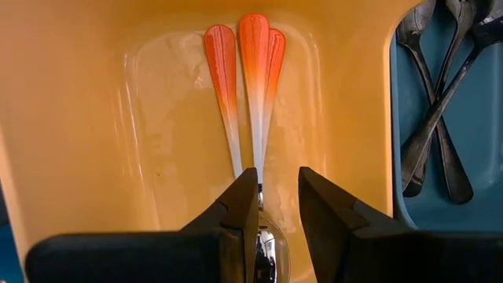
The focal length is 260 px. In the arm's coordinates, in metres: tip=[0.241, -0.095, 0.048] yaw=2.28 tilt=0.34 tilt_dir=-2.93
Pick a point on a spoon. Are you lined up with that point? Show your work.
Spoon: pixel (488, 28)
Spot straight below the gripper: (256, 168)
Error right in the image ≈ 0.155 m
Error up in the image ≈ 0.091 m
Image right, in the arm's axes = (cos(yaw), sin(yaw)) = (cos(2.28), sin(2.28)) = (-0.651, 0.759)
Image up, in the arm's axes = (-sin(yaw), cos(yaw)) = (-0.759, -0.651)
Move = error right × image right + error up × image up = 0.155 × (-0.651, 0.759) + 0.091 × (-0.759, -0.651) = (-0.170, 0.058) m
Target = tip + move = (0.241, -0.095) + (-0.170, 0.058) = (0.071, -0.037) m
Distance to move = √((-0.170)² + 0.058²) = 0.180 m
Lined up (within 0.02 m)? 0.180 ≥ 0.02, so no
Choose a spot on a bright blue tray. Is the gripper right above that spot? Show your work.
Bright blue tray: pixel (427, 211)
Spot straight below the gripper: (256, 168)
Error right in the image ≈ 0.131 m
Error up in the image ≈ -0.037 m
Image right, in the arm's axes = (cos(yaw), sin(yaw)) = (cos(2.28), sin(2.28)) = (-0.651, 0.759)
Image up, in the arm's axes = (-sin(yaw), cos(yaw)) = (-0.759, -0.651)
Move = error right × image right + error up × image up = 0.131 × (-0.651, 0.759) + (-0.037) × (-0.759, -0.651) = (-0.057, 0.124) m
Target = tip + move = (0.241, -0.095) + (-0.057, 0.124) = (0.184, 0.029) m
Distance to move = √((-0.057)² + 0.124²) = 0.136 m
Lined up (within 0.02 m)? 0.136 ≥ 0.02, so no
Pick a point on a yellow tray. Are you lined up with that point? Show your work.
Yellow tray: pixel (115, 159)
Spot straight below the gripper: (256, 168)
Error right in the image ≈ -0.078 m
Error up in the image ≈ 0.006 m
Image right, in the arm's axes = (cos(yaw), sin(yaw)) = (cos(2.28), sin(2.28)) = (-0.651, 0.759)
Image up, in the arm's axes = (-sin(yaw), cos(yaw)) = (-0.759, -0.651)
Move = error right × image right + error up × image up = -0.078 × (-0.651, 0.759) + 0.006 × (-0.759, -0.651) = (0.046, -0.063) m
Target = tip + move = (0.241, -0.095) + (0.046, -0.063) = (0.287, -0.158) m
Distance to move = √(0.046² + (-0.063)²) = 0.078 m
Lined up (within 0.02 m)? 0.078 ≥ 0.02, so no
